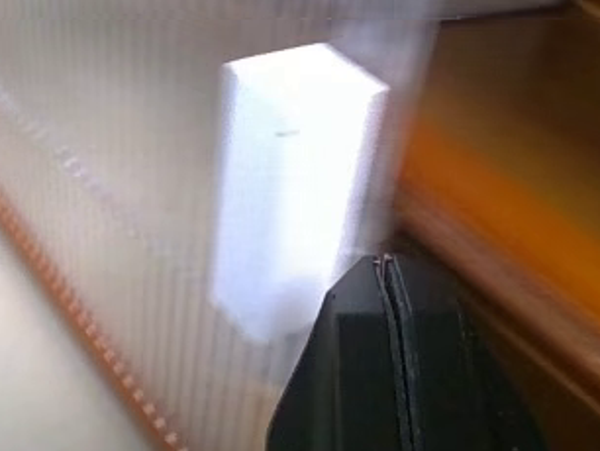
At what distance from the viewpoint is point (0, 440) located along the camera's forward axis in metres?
0.29

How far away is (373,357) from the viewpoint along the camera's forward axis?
83 millimetres

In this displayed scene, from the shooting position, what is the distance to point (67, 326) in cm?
33.3

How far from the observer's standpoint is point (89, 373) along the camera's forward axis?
0.32 metres

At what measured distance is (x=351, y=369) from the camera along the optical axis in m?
0.08

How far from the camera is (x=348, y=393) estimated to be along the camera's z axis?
0.258 feet

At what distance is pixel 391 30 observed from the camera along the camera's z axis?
0.380 ft

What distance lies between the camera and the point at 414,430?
0.243 feet

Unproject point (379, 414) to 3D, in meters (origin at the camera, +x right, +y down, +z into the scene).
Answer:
(0.008, 0.019, 0.076)

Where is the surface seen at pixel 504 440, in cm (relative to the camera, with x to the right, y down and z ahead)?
(2.0, 2.1, 7.5)

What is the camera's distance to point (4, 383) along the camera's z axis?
31.0cm

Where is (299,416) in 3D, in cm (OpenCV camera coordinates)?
(0.0, 2.0, 8.0)
